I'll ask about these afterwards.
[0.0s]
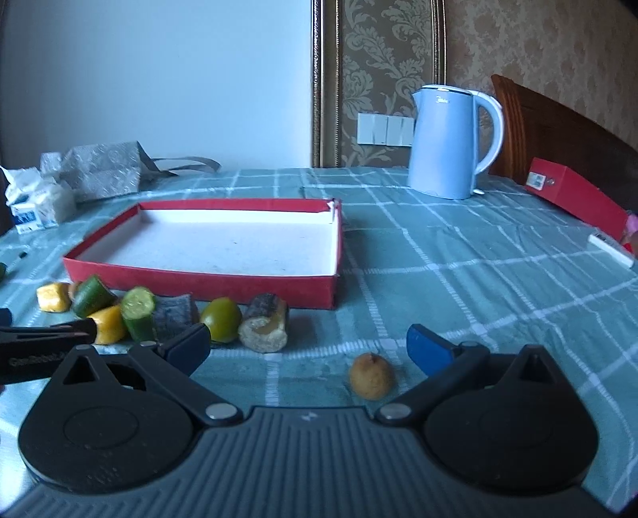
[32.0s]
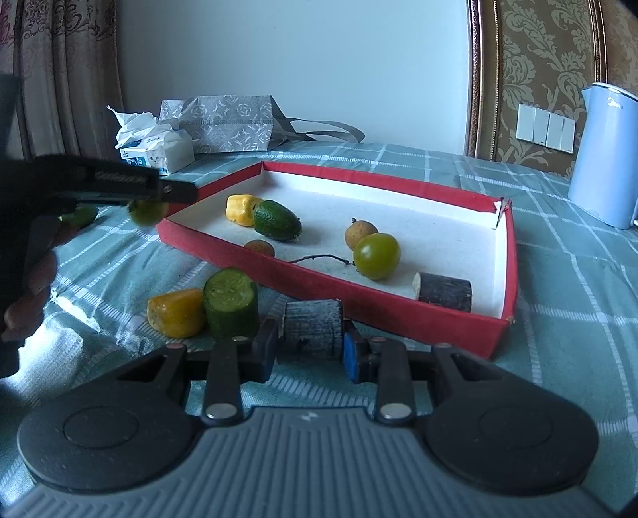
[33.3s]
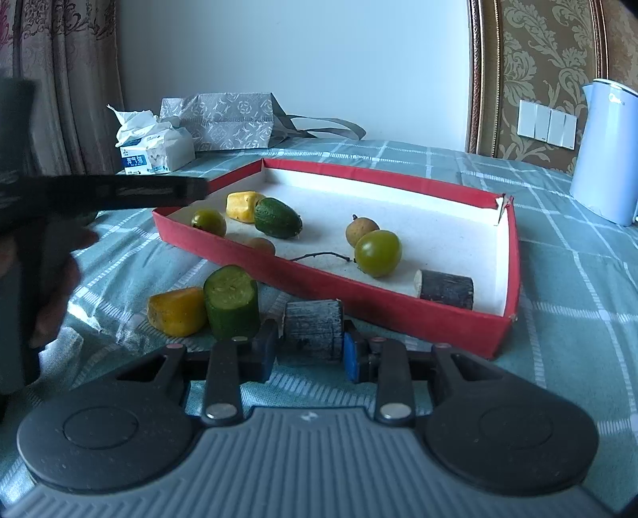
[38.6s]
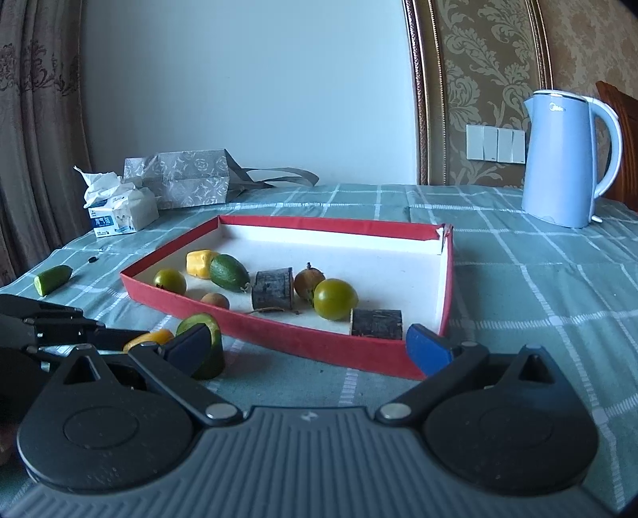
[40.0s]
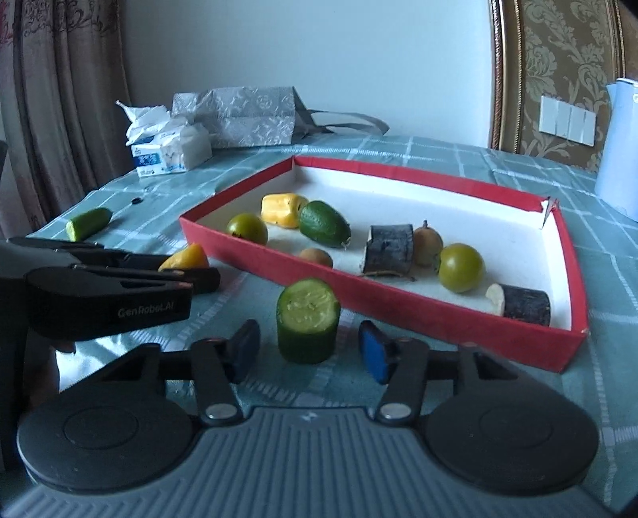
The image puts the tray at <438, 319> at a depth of 145 mm.
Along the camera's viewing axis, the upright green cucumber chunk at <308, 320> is 139 mm out.
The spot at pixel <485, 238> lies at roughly 236 mm from the camera.
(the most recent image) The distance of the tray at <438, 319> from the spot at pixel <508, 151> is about 641 mm.
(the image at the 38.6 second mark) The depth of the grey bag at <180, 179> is 600 mm.
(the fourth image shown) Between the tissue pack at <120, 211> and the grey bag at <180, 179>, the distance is 158 mm.
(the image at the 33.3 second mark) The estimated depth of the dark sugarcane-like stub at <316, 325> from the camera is 127 mm.
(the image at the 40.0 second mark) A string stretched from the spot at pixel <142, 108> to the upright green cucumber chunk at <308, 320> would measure 524 mm.
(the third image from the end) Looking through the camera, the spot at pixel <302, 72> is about 724 mm away.
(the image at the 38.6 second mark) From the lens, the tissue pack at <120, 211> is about 495 mm away.
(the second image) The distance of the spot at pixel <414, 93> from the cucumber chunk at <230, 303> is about 731 mm.
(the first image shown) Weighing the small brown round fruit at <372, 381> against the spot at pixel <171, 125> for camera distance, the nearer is the small brown round fruit at <372, 381>.
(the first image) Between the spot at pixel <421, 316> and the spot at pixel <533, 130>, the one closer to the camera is the spot at pixel <421, 316>.
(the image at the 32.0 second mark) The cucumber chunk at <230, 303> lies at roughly 161 mm from the camera.
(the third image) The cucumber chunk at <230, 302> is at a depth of 159 mm.
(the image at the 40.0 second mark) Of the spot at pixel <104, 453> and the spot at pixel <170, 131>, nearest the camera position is the spot at pixel <104, 453>.
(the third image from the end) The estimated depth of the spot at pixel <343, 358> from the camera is 123 mm.
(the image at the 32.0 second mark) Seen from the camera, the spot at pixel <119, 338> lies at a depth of 174 mm.
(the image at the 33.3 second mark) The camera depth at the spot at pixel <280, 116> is 572 mm.
